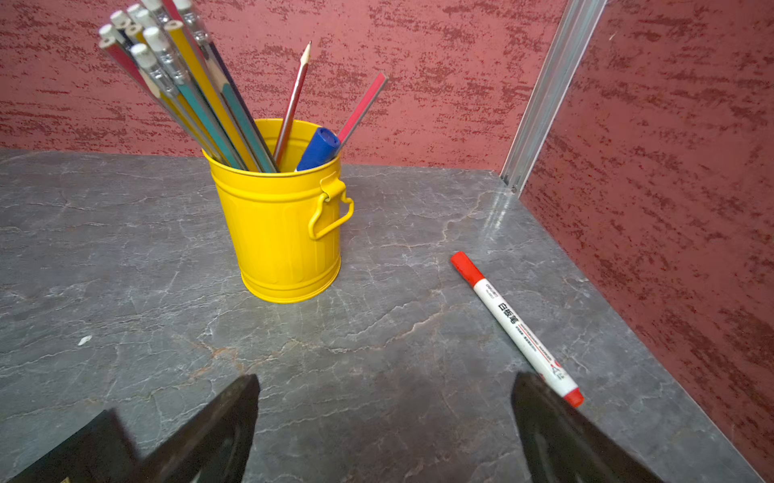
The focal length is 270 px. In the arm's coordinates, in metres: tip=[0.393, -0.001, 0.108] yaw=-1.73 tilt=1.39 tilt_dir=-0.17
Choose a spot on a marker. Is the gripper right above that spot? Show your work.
Marker: pixel (519, 330)
Going straight down, the gripper lands at: (370, 480)
Gap right in the picture ≈ 0.116 m
Gap up in the picture ≈ 0.090 m
Picture right, in the arm's axes = (cos(yaw), sin(yaw)) = (cos(-1.73), sin(-1.73)) = (-0.159, -0.987)
Picture up, in the arm's axes = (-sin(yaw), cos(yaw)) = (0.987, -0.159)
Move = gap right · picture right + gap up · picture up = 0.116 · (-0.159, -0.987) + 0.090 · (0.987, -0.159) = (0.070, -0.129) m
New position = tip + move = (0.393, -0.001) + (0.070, -0.129) = (0.463, -0.130) m
Distance to move = √(0.070² + (-0.129)²) = 0.147 m
Lined up (within 0.02 m)? 0.147 ≥ 0.02, so no
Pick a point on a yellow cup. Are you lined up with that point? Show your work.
Yellow cup: pixel (284, 234)
Going straight down, the gripper lands at: (370, 480)
Gap right in the picture ≈ -0.069 m
Gap up in the picture ≈ 0.107 m
Picture right, in the arm's axes = (cos(yaw), sin(yaw)) = (cos(-1.73), sin(-1.73)) = (-0.159, -0.987)
Picture up, in the arm's axes = (-sin(yaw), cos(yaw)) = (0.987, -0.159)
Move = gap right · picture right + gap up · picture up = -0.069 · (-0.159, -0.987) + 0.107 · (0.987, -0.159) = (0.117, 0.051) m
New position = tip + move = (0.393, -0.001) + (0.117, 0.051) = (0.510, 0.050) m
Distance to move = √(0.117² + 0.051²) = 0.128 m
Lined up (within 0.02 m)? 0.128 ≥ 0.02, so no
